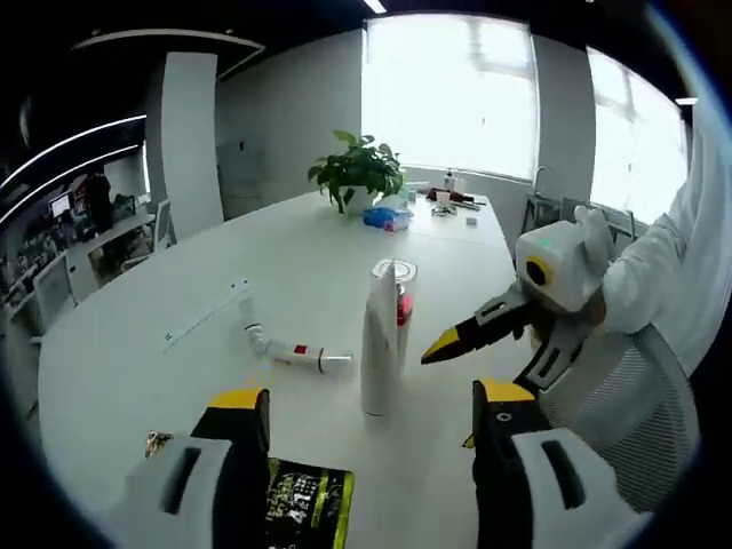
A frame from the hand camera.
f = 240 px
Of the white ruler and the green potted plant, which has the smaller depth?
Of the white ruler and the green potted plant, nearest the camera position is the white ruler.
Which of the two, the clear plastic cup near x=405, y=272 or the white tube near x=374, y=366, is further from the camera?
Seen from the camera, of the clear plastic cup near x=405, y=272 and the white tube near x=374, y=366 the further one is the clear plastic cup.
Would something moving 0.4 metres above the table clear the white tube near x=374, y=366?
yes
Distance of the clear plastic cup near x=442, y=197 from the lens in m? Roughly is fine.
The distance from the camera to the clear plastic cup near x=442, y=197 is 1.14 metres.
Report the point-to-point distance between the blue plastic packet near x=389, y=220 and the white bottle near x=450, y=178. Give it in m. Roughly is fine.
The 3D distance between the blue plastic packet near x=389, y=220 and the white bottle near x=450, y=178 comes to 0.85 metres.
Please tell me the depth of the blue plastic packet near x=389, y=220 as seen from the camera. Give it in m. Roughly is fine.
Judging by eye, the blue plastic packet near x=389, y=220 is 0.80 metres from the camera.
